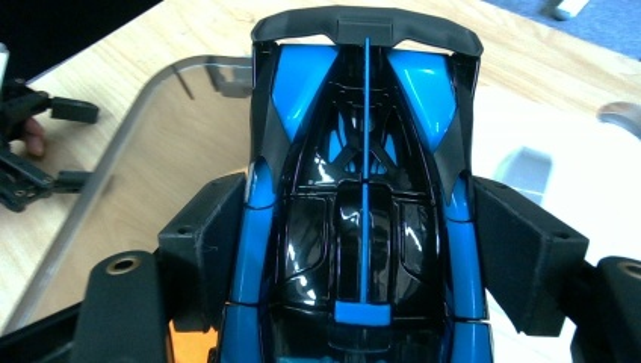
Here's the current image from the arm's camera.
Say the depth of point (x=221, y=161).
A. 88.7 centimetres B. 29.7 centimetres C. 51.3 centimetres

B. 29.7 centimetres

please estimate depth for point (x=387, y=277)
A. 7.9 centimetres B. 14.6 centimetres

A. 7.9 centimetres

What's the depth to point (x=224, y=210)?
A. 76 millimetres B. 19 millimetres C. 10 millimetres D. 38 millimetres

A. 76 millimetres

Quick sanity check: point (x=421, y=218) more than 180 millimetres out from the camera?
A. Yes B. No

B. No

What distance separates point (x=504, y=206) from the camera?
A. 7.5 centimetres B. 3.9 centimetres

A. 7.5 centimetres

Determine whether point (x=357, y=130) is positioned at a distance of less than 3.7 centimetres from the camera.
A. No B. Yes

A. No

